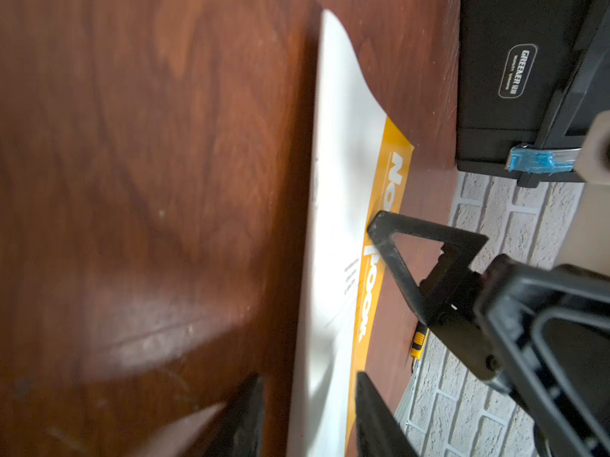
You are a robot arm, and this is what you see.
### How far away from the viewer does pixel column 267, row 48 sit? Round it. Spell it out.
Seven centimetres

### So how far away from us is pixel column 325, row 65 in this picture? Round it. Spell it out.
Eight centimetres

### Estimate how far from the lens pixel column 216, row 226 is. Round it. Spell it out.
Seven centimetres

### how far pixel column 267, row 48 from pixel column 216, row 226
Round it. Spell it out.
Five centimetres

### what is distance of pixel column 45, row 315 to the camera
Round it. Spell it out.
Five centimetres

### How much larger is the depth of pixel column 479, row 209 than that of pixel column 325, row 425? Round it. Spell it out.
Forty centimetres

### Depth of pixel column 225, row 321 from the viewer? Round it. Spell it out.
Eight centimetres

